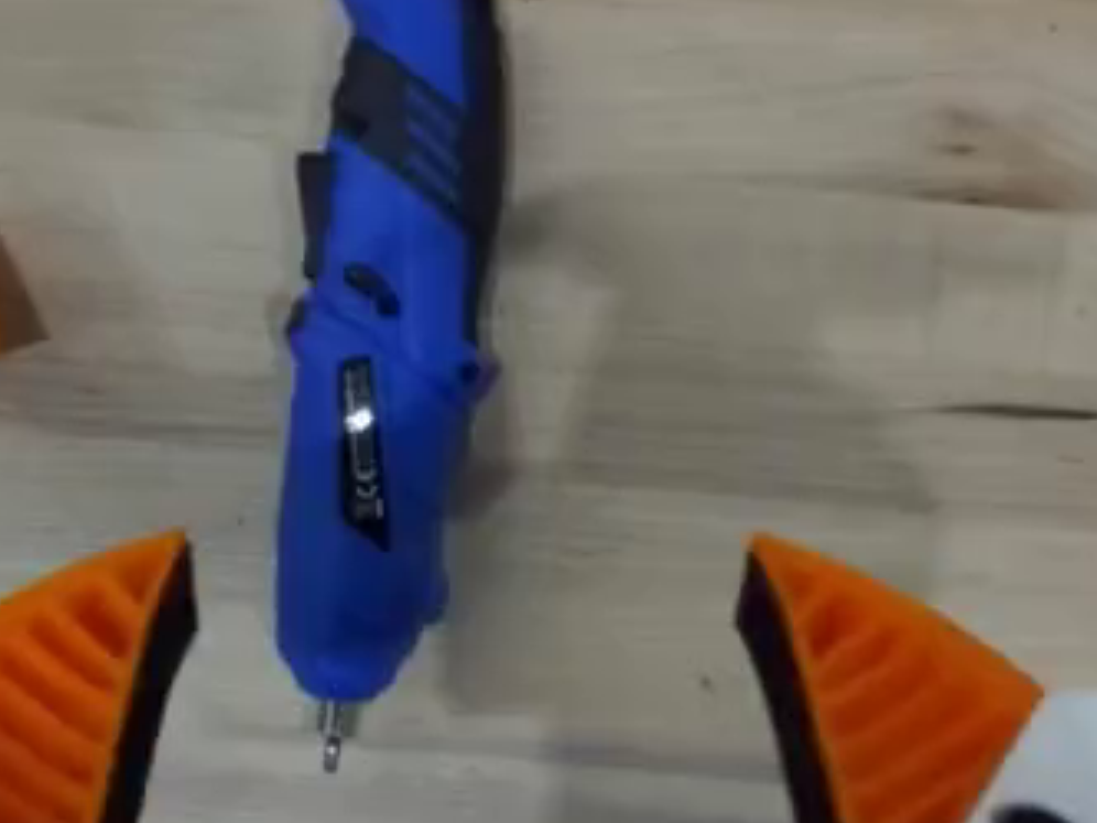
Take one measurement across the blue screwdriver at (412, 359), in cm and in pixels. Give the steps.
Real size ≈ 5.6 cm
Endpoints: (290, 353), (495, 364)
Apparent size = √((495 - 290)² + (364 - 353)²) = 205 px
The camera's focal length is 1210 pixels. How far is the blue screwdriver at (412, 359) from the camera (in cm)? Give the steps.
Depth = focal length · real size / apparent size = 1210 · 5.6 / 205 = 33.1 cm
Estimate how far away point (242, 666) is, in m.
0.375
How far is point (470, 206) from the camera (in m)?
0.321
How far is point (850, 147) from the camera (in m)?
0.350
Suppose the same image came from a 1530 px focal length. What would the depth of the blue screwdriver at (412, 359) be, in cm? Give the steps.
Depth = focal length · real size / apparent size = 1530 · 5.6 / 205 = 41.8 cm
